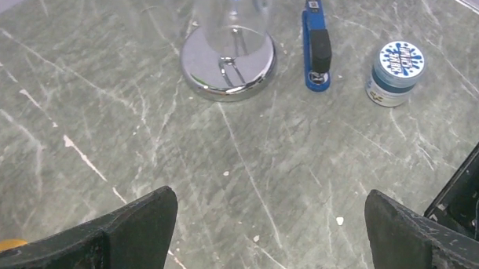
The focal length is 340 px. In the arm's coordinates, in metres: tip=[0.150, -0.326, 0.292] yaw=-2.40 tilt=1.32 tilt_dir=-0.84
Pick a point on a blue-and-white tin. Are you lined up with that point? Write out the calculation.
Blue-and-white tin: pixel (399, 64)
Going straight down, the gripper lands at: (274, 266)
Offset right in the picture ~ 0.156 m
Offset up in the picture ~ 0.241 m
Picture right, in the arm's axes = (cos(yaw), sin(yaw)) = (cos(-2.40), sin(-2.40)) = (-0.737, -0.675)
Picture up, in the arm's axes = (-sin(yaw), cos(yaw)) = (0.675, -0.737)
Move = offset right * picture right + offset up * picture up = 0.156 * (-0.737, -0.675) + 0.241 * (0.675, -0.737) = (0.048, -0.283) m
New position = tip + move = (0.150, -0.326) + (0.048, -0.283) = (0.198, -0.609) m
Distance to move = sqrt(0.048**2 + (-0.283)**2) = 0.287 m
Lined up (within 0.02 m)? 0.287 >= 0.02, so no
